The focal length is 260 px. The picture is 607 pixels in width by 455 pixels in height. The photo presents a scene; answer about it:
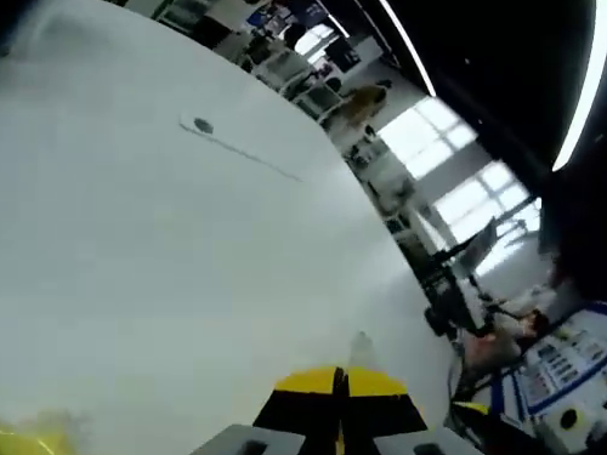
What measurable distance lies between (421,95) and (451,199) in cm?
260.8

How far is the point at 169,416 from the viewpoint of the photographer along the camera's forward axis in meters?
0.119

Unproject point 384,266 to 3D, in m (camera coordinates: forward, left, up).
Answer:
(0.601, -0.196, -0.094)

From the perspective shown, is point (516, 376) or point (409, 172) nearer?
point (516, 376)

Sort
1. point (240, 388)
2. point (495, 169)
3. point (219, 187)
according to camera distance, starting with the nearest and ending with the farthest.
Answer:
point (240, 388) → point (219, 187) → point (495, 169)

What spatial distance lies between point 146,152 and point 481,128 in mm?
5369

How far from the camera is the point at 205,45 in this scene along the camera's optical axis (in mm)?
1906

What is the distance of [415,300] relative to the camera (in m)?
0.625

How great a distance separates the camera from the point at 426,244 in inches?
76.31

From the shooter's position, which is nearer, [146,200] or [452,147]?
[146,200]

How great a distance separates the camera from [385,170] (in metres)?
4.843

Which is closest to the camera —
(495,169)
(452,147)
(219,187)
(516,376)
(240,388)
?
(240,388)

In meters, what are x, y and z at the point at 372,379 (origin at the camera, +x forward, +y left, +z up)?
(0.087, -0.026, -0.060)

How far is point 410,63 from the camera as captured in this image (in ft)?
14.838

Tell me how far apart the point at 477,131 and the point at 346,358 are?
544.0 cm

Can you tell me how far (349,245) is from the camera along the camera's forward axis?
1.692ft

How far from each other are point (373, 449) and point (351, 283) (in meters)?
0.386

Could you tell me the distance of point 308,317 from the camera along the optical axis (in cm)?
29.3

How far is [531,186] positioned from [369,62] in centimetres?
470.9

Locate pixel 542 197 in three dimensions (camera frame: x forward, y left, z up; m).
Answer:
(0.543, -0.733, 0.116)

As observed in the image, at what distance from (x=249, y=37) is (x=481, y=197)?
442.6cm

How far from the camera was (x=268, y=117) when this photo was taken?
25.91 inches

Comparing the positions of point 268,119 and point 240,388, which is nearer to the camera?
point 240,388
